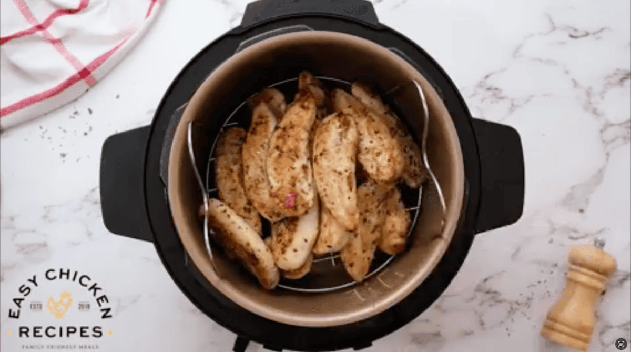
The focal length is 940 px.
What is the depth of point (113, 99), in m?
0.919
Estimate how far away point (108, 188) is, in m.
0.833
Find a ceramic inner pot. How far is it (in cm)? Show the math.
Position in the image: (346, 69)
Opposite edges: (281, 36), (364, 319)
Apparent size = sqrt((364 - 281)**2 + (319 - 36)**2) = 295 px
Actual size ~ 23.9 cm
Depth = focal length * actual size / apparent size = 940 * 23.9 / 295 = 76.2 cm
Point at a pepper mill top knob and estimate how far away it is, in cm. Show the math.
Position in the image: (593, 258)
Opposite edges: (570, 250), (616, 266)
Apparent size = sqrt((616 - 570)**2 + (266 - 250)**2) = 49 px
Actual size ~ 4.6 cm
Depth = focal length * actual size / apparent size = 940 * 4.6 / 49 = 88.2 cm
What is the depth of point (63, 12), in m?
0.913
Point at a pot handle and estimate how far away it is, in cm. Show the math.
Position in the image: (125, 183)
Opposite edges: (123, 132), (126, 237)
Apparent size = sqrt((126 - 123)**2 + (237 - 132)**2) = 105 px
Actual size ~ 9.3 cm
Depth = focal length * actual size / apparent size = 940 * 9.3 / 105 = 83.3 cm
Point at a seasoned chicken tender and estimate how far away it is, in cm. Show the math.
Position in the image: (292, 159)
Opposite edges: (288, 215), (303, 89)
Apparent size = sqrt((303 - 288)**2 + (215 - 89)**2) = 127 px
Actual size ~ 10.3 cm
Depth = focal length * actual size / apparent size = 940 * 10.3 / 127 = 76.2 cm
